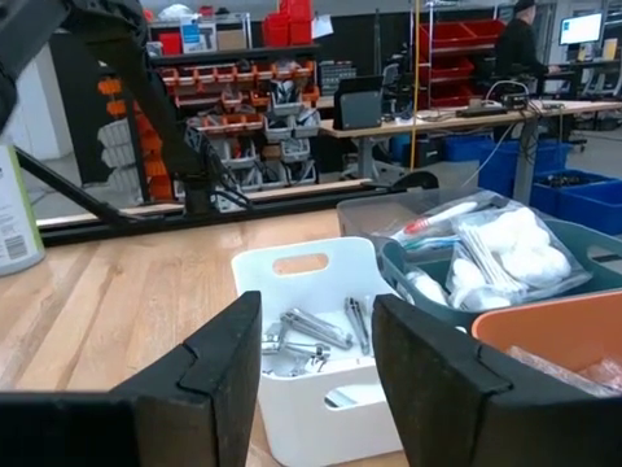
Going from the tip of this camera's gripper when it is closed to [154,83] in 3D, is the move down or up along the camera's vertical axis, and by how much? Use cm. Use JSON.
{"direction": "up", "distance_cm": 22.5}

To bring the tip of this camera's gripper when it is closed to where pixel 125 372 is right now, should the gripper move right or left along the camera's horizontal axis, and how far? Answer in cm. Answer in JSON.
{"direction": "left", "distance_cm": 17.6}

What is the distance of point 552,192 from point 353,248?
10.765ft

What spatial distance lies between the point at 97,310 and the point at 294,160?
233.1 cm

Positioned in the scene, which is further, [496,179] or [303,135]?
[496,179]

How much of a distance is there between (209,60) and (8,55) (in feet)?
7.895

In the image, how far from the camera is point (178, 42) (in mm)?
2510

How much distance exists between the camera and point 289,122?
2665 mm

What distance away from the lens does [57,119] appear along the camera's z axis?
4.463 meters

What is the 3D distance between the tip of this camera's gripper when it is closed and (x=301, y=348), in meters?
0.306

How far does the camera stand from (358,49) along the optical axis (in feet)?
15.612

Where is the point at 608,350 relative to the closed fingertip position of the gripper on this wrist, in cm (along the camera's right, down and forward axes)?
(21.1, 6.5, 20.9)

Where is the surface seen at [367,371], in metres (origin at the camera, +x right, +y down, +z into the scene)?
(0.033, 0.082, 0.252)

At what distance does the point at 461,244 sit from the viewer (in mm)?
414

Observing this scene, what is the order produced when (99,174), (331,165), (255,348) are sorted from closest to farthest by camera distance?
(255,348), (331,165), (99,174)

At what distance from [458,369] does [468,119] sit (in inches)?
118.14

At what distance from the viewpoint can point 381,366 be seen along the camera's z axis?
9.7 cm

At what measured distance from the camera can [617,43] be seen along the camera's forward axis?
493.8 centimetres

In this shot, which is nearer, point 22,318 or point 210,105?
point 22,318

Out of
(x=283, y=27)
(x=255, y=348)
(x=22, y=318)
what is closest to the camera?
(x=255, y=348)

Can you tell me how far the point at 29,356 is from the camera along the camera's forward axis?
414mm

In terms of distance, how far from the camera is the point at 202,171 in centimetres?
71.5

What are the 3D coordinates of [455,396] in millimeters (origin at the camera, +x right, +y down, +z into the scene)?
(22, 25, 66)

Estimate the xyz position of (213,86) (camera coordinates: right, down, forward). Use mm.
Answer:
(-623, -931, 2620)

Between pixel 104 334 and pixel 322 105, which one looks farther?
pixel 322 105

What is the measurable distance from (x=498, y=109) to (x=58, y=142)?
14.469ft

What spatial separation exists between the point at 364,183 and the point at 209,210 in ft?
1.094
